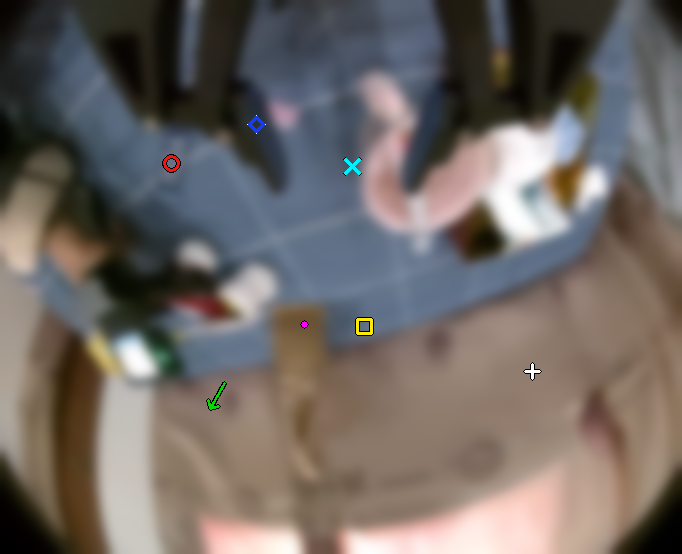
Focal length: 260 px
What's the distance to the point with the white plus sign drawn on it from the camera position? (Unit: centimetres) 33.7
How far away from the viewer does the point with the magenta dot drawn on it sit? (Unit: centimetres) 35.4
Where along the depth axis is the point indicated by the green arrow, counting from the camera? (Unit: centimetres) 45.7
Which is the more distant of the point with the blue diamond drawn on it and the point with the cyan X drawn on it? point with the cyan X drawn on it
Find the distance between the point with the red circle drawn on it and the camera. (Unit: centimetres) 18.9
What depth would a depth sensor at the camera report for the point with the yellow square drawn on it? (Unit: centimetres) 44.2
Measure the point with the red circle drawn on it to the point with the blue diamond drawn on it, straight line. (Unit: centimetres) 18.2
